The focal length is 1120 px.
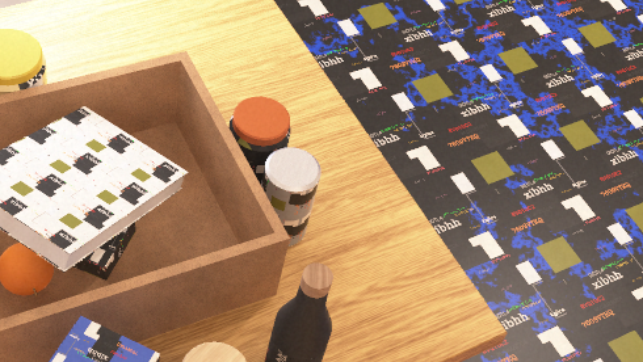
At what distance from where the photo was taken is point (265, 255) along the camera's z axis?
1244mm

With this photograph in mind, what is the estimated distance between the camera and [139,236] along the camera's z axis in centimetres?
134.9

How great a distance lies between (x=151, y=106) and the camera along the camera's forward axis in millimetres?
1420

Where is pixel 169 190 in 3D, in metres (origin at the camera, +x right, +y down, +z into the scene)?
(-0.176, 0.011, 1.294)

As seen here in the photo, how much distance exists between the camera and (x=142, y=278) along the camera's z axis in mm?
1178

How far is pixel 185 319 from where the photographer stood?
1.28 meters

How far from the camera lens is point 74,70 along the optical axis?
58.96 inches

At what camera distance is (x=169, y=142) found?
4.741 ft

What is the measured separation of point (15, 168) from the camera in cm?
120.0

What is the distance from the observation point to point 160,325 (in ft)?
4.14

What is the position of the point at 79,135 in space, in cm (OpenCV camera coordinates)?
(-27.9, -5.2, 129.0)

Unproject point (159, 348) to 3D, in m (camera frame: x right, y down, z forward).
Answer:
(-0.184, 0.190, 1.265)
